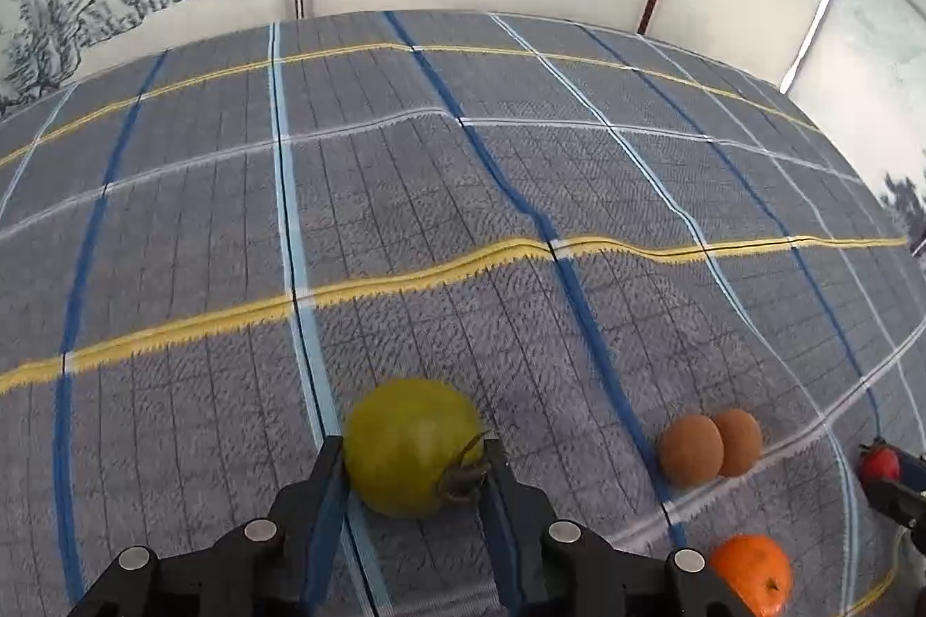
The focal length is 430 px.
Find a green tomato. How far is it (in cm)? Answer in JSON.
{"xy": [414, 434], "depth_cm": 10.2}
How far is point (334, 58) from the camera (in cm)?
25.3
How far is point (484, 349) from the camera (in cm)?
14.4
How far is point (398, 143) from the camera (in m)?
0.20
